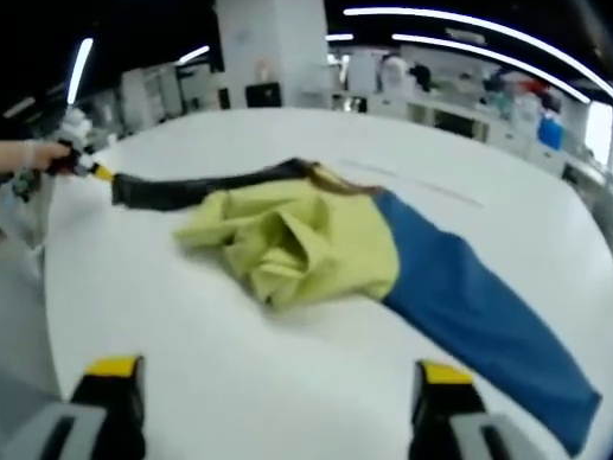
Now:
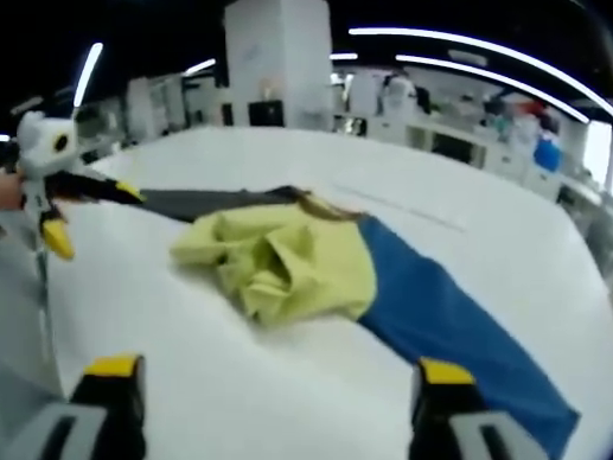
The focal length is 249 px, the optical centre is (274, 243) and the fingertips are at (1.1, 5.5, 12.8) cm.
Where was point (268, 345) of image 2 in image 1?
[282, 331]
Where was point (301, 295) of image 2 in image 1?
[319, 275]
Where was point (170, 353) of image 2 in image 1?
[176, 344]
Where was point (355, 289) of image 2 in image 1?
[376, 267]
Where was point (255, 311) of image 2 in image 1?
[268, 294]
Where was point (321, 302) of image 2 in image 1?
[341, 282]
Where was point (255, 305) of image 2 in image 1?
[268, 288]
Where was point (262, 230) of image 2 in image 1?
[272, 205]
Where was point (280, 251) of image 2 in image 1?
[294, 227]
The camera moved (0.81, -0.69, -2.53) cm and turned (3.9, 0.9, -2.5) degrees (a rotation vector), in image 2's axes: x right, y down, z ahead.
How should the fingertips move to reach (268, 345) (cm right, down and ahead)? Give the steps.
In image 1: (282, 331)
Lens distortion: small
Corrected for the turn = (282, 331) rotated by (-3.9, -0.9, 2.5) degrees = (274, 351)
Disparity in x = 274 - 268 = 6 px, too small to triangulate
Depth ~ 21.3 cm
Right of the camera ~ -0.5 cm
Down from the camera ~ 9.2 cm
From the fingertips = (right, down, depth) - fingertips = (-0.5, 9.2, 21.3) - (1.1, 5.5, 12.8) = (-1.6, 3.7, 8.5) cm
Between the fingers? no
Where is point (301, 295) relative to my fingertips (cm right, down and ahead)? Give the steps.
In image 1: (319, 275)
Lens distortion: small
Corrected for the turn = (319, 275) rotated by (-3.9, -0.9, 2.5) degrees = (314, 294)
Disparity in x = 314 - 301 = 13 px
Pixels from centre = 314 - 274 = 40 px
Depth = (focal length * move right - pixels from centre * move ahead) / disparity = (249 * 0.81 - 40 * (-2.53)) / 13 = (201.69 - (-101.2)) / 13 = 302.89 / 13 = 23.3 cm
Right of the camera = (x - centre x) * depth / focal length = (301 - 274) * 23.3 / 249 = 2.5 cm
Down from the camera = (y - centre y) * depth / focal length = (295 - 243) * 23.3 / 249 = 4.9 cm
From the fingertips = (right, down, depth) - fingertips = (2.5, 4.9, 23.3) - (1.1, 5.5, 12.8) = (1.4, -0.6, 10.5) cm
Between the fingers? no
